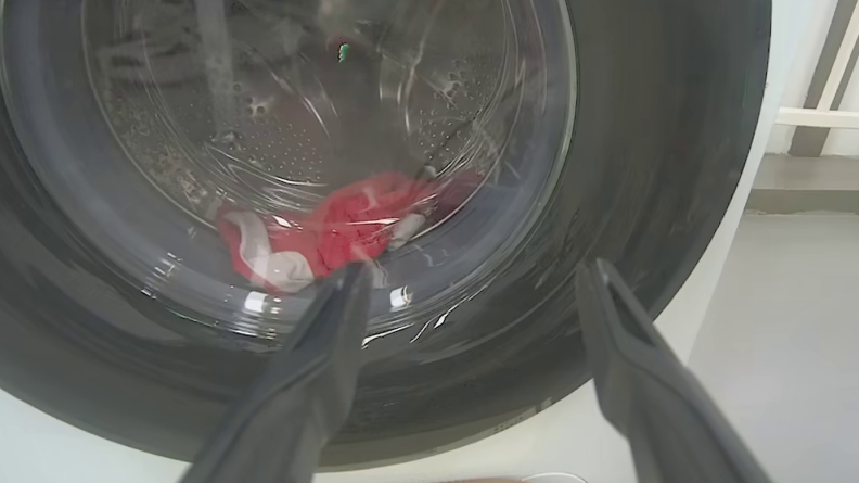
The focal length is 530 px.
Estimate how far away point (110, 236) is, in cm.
31.1
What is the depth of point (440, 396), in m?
0.346
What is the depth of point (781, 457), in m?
0.648
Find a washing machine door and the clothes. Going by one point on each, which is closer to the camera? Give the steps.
Washing machine door: at (668, 84), depth ≈ 27.6 cm
Clothes: at (332, 228), depth ≈ 39.9 cm
Compare the depths: 27.6 < 39.9
Answer: washing machine door
